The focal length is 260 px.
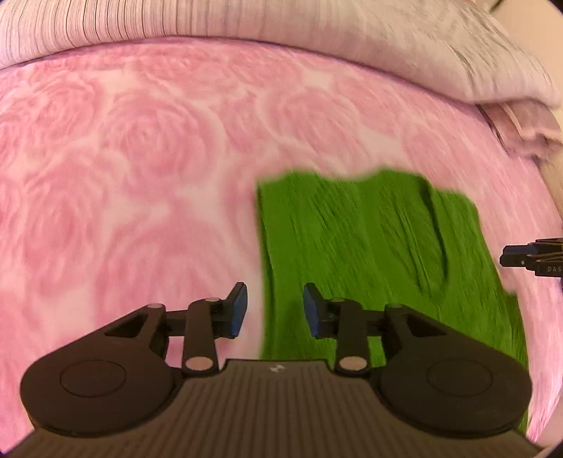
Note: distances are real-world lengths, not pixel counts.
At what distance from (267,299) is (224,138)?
0.518 ft

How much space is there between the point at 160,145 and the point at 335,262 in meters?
0.193

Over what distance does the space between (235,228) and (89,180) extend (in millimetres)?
143

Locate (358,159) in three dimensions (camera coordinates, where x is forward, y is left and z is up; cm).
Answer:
(29.0, -9.8, 7.6)

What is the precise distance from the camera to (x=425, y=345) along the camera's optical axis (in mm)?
60

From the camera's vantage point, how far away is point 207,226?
0.671 feet

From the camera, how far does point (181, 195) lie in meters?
0.209

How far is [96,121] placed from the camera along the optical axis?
0.699ft

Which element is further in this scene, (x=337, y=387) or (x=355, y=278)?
(x=355, y=278)

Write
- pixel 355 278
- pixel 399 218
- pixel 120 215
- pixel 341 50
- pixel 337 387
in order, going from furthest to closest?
pixel 341 50, pixel 399 218, pixel 355 278, pixel 120 215, pixel 337 387

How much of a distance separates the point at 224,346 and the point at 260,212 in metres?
0.114

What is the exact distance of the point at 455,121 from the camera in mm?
449

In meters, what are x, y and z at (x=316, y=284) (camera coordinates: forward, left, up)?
(0.204, -0.033, -0.048)

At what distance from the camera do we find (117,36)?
0.837 feet

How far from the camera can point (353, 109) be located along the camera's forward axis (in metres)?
0.330

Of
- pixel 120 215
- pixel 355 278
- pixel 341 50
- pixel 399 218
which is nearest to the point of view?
pixel 120 215

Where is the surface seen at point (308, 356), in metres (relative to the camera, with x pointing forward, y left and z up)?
(0.178, -0.025, -0.100)

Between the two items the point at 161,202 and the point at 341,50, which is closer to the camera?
the point at 161,202

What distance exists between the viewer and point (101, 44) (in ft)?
0.854

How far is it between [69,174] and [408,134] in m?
0.447

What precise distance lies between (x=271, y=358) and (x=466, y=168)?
458 millimetres

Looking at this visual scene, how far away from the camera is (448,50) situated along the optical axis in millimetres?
414

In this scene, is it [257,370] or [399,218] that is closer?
[257,370]
